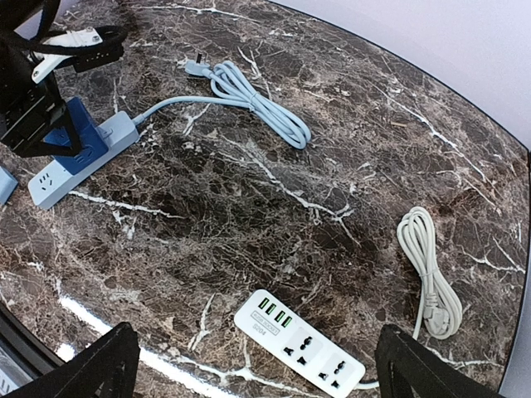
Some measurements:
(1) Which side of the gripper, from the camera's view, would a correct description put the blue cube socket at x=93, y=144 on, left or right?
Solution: left
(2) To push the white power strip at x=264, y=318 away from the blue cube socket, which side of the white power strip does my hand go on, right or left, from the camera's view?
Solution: left
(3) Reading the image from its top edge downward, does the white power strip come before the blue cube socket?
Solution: no
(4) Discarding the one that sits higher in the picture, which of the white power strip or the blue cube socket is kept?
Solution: the white power strip
